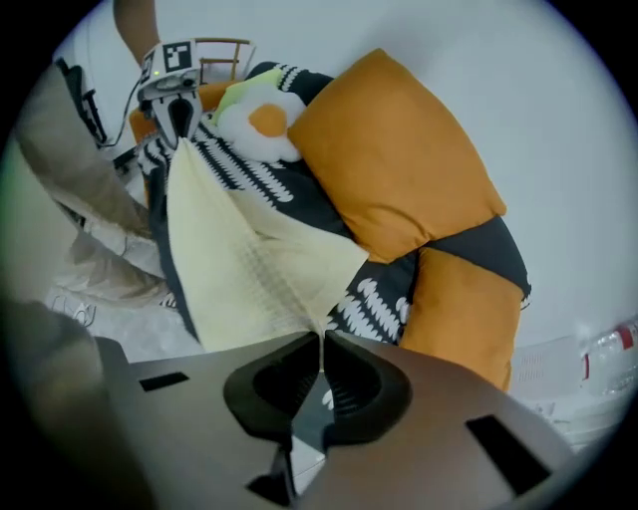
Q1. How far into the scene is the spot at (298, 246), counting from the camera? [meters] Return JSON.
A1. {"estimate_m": 0.333}

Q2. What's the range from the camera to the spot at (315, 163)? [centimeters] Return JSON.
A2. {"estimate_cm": 40.2}

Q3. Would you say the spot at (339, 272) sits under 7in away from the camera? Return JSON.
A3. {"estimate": false}

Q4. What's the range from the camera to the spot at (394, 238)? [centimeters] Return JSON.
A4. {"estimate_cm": 34.1}

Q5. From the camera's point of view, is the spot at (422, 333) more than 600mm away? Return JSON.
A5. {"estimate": false}

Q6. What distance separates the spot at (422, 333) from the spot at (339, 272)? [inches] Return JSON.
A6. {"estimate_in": 8.8}

